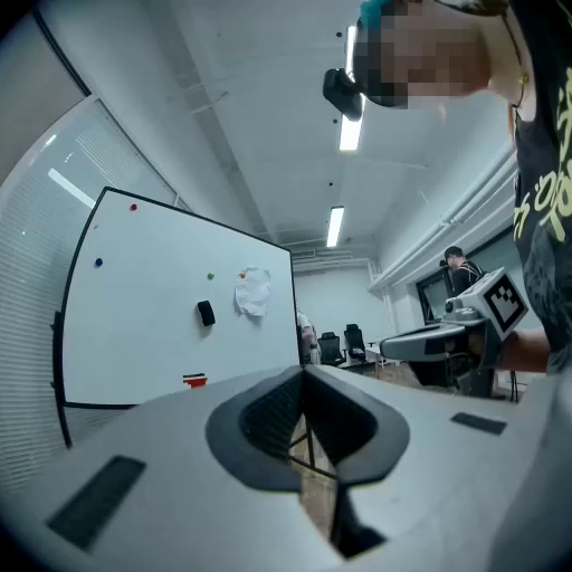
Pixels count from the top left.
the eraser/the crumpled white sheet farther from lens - The crumpled white sheet.
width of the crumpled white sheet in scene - 18.2 cm.
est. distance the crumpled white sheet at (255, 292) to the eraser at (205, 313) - 30.0 cm.
